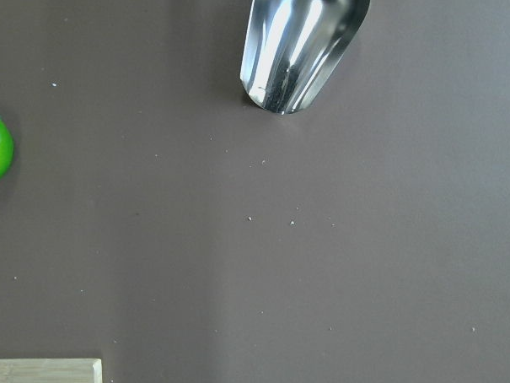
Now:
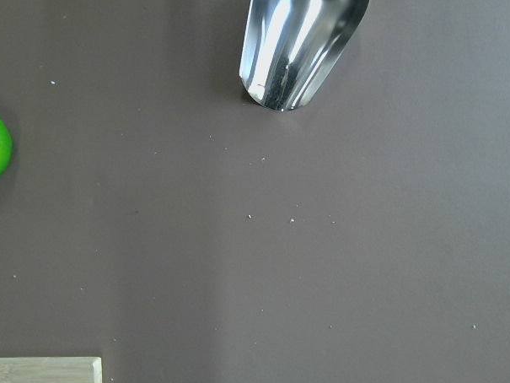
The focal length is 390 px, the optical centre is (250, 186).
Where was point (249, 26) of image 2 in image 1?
[250, 29]
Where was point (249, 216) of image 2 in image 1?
[249, 218]
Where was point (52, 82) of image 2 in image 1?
[53, 84]
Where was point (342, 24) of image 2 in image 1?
[343, 27]
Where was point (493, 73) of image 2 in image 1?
[492, 77]
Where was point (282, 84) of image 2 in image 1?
[283, 87]
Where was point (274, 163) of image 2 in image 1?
[274, 165]
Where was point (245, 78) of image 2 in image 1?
[246, 81]
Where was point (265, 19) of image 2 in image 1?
[265, 23]
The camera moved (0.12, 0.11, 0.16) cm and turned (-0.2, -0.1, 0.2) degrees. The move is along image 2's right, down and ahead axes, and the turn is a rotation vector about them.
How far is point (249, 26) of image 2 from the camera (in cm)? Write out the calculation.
Same point in image 1: (250, 29)
Lens distortion: small
Corrected for the turn = (250, 29) rotated by (0.2, 0.1, -0.2) degrees = (250, 27)
Shift in x = 250 - 249 = 1 px, too small to triangulate
Depth by eye: about 34.2 cm
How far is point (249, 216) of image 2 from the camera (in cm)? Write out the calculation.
Same point in image 1: (249, 218)
Lens distortion: small
Corrected for the turn = (249, 218) rotated by (0.2, 0.1, -0.2) degrees = (250, 217)
Shift in x = 250 - 249 = 1 px, too small to triangulate
Depth by eye: about 36.7 cm
